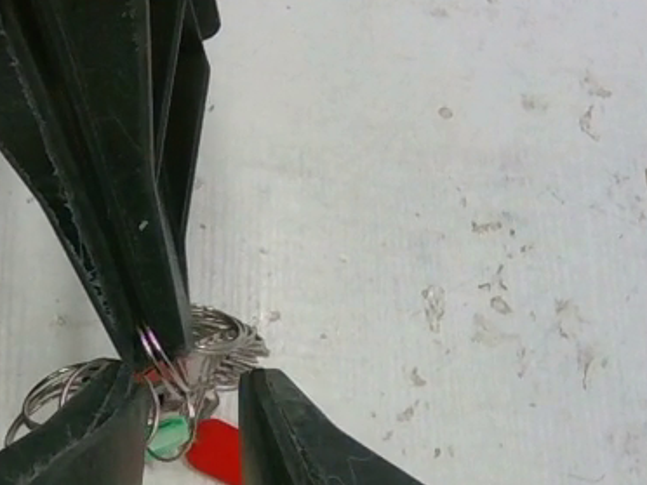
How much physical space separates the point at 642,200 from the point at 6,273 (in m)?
0.310

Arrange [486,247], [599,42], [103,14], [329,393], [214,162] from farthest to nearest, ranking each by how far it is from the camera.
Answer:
[599,42] > [486,247] > [214,162] > [329,393] > [103,14]

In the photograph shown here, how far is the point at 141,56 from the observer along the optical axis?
133 mm

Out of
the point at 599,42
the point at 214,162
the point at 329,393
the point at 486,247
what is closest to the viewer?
the point at 329,393

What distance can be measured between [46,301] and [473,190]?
20.8 cm

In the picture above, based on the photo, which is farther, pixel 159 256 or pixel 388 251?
pixel 388 251

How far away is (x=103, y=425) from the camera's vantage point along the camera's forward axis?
104mm

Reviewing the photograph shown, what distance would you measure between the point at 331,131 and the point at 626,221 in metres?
0.154

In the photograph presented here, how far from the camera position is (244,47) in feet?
1.229

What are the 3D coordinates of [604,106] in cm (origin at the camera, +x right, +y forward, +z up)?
(14.2, 42.0, 6.9)

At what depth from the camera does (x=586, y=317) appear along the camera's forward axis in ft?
1.230

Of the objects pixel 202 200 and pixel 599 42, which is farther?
pixel 599 42

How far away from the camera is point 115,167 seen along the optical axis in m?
0.137

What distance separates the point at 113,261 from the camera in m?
0.146

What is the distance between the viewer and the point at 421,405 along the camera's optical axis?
1.106ft

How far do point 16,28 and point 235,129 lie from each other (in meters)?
0.232

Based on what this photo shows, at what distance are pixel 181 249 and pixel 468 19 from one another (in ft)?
0.962

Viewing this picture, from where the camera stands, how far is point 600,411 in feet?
1.183

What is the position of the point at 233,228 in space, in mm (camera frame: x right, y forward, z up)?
(-41, 341, 6)

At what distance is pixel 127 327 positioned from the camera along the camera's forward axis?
15.0 cm

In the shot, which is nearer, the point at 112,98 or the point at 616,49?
the point at 112,98

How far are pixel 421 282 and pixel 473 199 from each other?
52mm

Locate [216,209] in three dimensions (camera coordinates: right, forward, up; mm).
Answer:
(-49, 342, 15)
